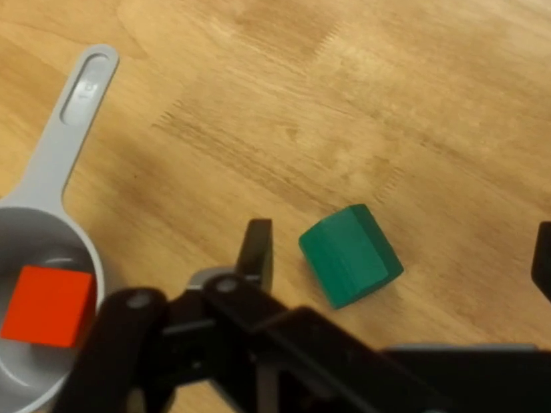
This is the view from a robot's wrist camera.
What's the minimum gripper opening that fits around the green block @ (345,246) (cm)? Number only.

3.7

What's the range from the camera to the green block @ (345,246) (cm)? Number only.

22.1

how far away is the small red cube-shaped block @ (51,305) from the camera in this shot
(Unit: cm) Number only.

21.6

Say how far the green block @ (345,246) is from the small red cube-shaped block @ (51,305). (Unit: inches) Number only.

5.2

